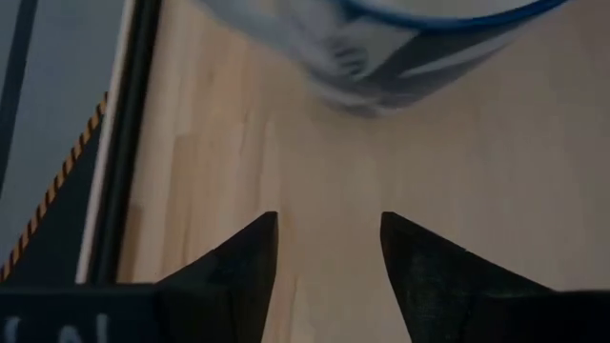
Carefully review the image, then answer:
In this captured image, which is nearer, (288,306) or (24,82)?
(288,306)

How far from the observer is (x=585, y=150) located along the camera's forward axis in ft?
0.996

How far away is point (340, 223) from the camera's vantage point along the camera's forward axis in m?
0.304

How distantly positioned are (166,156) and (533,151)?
371mm

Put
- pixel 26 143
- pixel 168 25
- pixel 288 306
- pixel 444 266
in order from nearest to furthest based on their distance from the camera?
pixel 444 266
pixel 288 306
pixel 168 25
pixel 26 143

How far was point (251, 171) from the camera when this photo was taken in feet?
1.024

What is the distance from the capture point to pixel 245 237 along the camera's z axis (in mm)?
83

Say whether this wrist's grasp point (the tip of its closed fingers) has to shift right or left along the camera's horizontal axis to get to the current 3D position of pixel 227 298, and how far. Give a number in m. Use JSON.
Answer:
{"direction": "left", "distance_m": 0.025}

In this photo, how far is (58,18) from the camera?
1.211 meters

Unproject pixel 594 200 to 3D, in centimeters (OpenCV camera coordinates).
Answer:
(28.1, 2.6, 29.9)

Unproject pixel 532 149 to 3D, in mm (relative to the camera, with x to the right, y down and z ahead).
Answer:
(225, -25, 305)

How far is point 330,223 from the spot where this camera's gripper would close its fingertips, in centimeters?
19.7

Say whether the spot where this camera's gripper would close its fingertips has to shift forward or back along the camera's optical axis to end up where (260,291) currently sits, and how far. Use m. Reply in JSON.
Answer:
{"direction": "back", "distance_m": 0.030}

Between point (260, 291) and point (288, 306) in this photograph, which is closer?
point (260, 291)

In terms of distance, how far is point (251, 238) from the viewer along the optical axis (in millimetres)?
82

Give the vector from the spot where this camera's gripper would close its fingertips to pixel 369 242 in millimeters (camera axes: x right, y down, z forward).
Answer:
(51, 48, 192)

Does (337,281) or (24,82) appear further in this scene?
(24,82)

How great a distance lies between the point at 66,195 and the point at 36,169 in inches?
6.81

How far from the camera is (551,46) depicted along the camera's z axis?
313 millimetres

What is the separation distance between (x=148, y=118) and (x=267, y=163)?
13.5cm

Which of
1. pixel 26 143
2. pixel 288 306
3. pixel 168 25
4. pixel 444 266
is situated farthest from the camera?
pixel 26 143

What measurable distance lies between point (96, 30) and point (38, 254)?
34.59 inches

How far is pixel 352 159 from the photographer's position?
309mm

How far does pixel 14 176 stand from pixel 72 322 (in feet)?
5.117

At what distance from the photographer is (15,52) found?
1.201m

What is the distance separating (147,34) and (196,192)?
0.576ft

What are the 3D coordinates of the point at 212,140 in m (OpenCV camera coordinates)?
(-0.098, -0.035, 0.317)
